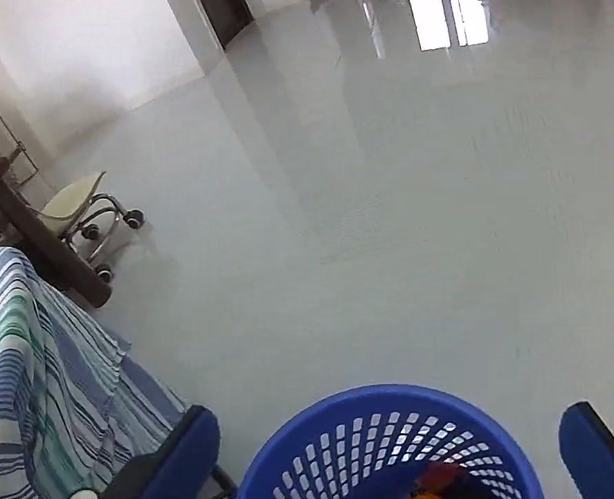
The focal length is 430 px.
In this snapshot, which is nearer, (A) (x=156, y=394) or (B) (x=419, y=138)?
(A) (x=156, y=394)

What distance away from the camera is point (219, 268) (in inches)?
39.89

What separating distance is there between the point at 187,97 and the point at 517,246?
1.986 metres

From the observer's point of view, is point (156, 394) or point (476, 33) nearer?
point (156, 394)

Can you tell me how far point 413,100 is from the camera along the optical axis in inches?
49.42

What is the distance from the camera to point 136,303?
1.062 m

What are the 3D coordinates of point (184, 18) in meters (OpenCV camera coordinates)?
(-0.775, -1.366, 2.187)

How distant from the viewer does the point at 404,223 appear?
87.5 centimetres

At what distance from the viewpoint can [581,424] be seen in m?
0.082

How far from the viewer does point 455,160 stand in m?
0.963

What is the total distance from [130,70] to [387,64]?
169.5 centimetres

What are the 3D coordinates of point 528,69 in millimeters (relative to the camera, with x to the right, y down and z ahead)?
(694, -621, 1178)

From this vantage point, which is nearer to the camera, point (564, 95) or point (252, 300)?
point (252, 300)

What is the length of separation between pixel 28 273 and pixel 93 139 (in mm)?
2603

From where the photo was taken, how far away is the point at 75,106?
8.359 feet

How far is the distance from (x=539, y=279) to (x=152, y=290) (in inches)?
35.74

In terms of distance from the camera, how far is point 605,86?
0.983 metres

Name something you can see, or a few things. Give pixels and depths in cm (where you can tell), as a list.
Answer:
- wheeled stool (88,212)
- blue slotted basket (525,495): 24.4 cm
- striped tablecloth (26,363): 25.4 cm
